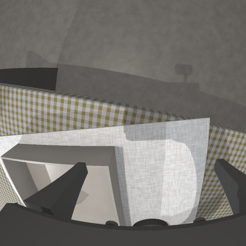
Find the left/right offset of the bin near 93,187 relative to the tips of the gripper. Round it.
10 centimetres left
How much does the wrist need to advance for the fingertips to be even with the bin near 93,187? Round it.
11 centimetres
